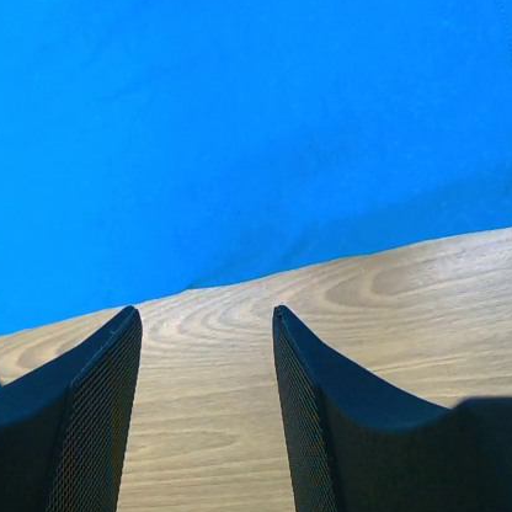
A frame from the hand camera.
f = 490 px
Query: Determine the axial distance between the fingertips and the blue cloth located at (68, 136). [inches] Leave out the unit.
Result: 5.6
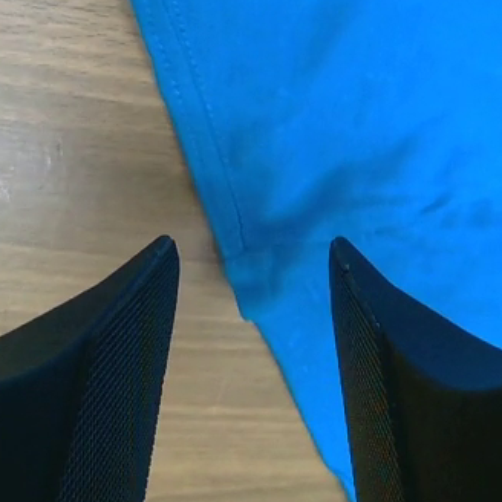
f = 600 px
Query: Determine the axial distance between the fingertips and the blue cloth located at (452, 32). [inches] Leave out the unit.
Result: 2.6
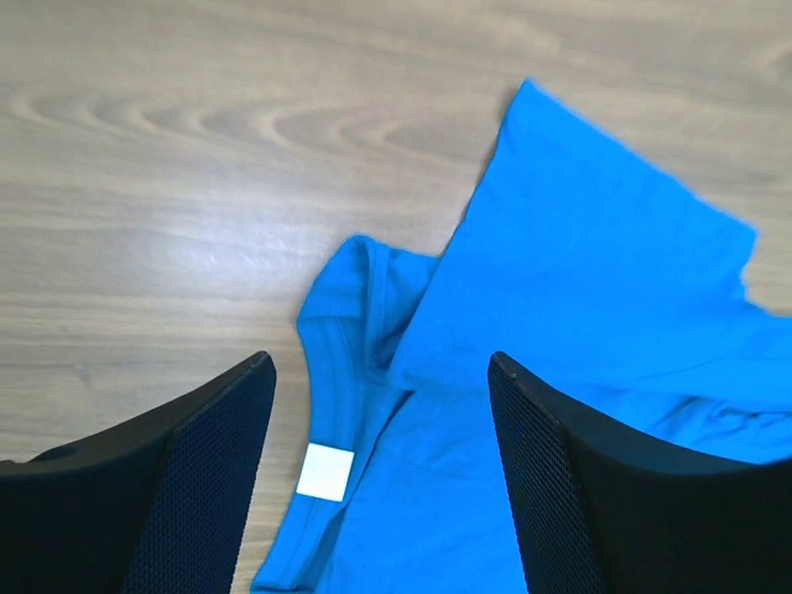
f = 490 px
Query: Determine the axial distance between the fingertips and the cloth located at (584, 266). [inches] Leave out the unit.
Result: 4.3
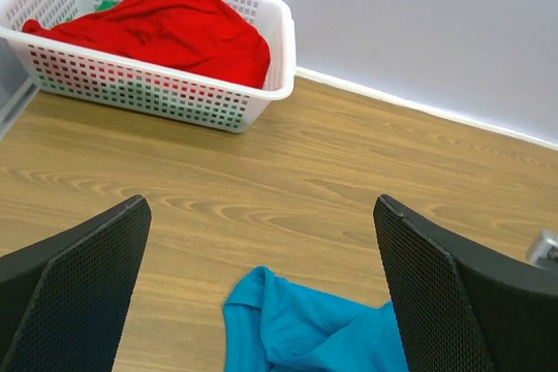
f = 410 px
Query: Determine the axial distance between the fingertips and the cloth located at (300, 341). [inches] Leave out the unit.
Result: 1.1
